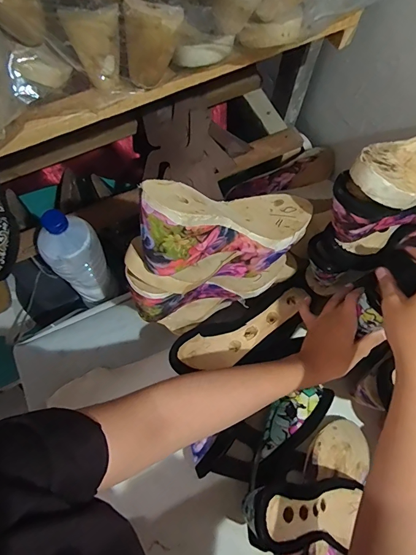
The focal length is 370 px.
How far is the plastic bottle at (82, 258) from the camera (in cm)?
62.0
